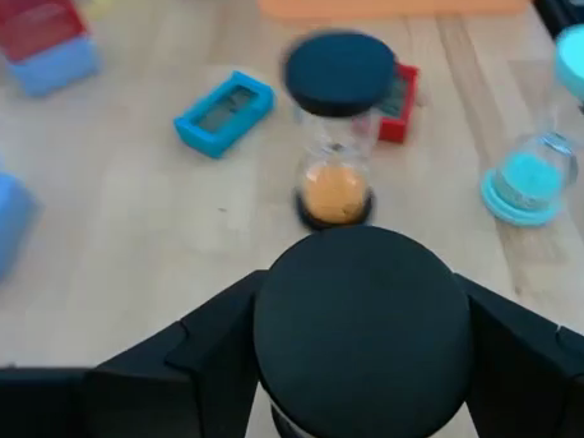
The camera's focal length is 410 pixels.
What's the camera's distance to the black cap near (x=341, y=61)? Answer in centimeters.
16.3 centimeters
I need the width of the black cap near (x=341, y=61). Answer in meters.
0.043 meters
